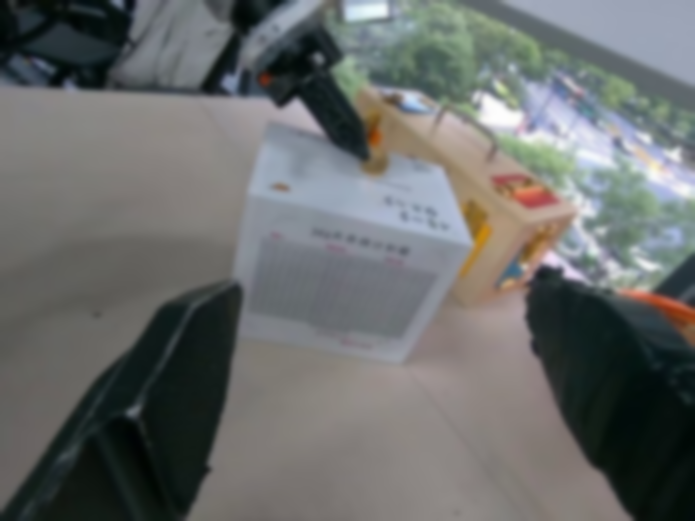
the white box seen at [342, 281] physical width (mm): 156
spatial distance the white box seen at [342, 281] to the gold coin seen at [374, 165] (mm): 95
